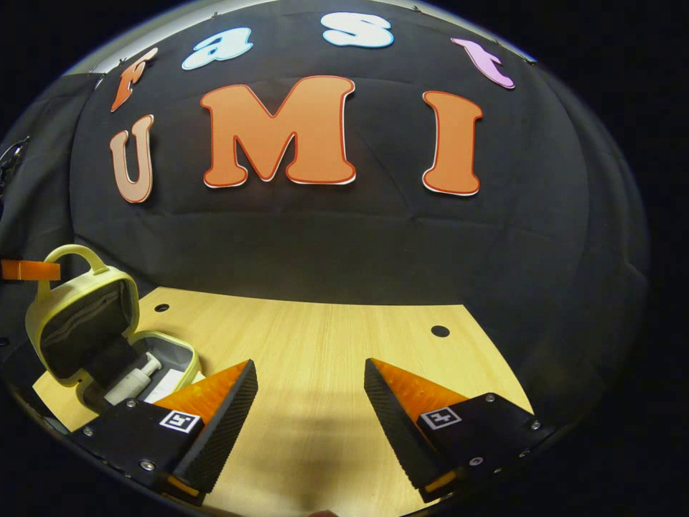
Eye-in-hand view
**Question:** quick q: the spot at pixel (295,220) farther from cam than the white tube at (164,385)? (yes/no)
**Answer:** Yes.

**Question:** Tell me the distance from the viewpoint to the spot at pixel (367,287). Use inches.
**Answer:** ~24.2 inches.

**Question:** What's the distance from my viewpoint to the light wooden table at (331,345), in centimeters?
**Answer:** ~48.5 centimeters.

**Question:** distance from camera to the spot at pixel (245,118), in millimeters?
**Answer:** ~385 millimeters.

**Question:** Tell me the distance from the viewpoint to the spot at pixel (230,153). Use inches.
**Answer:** ~16.7 inches.

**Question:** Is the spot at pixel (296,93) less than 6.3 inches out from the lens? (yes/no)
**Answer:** No.

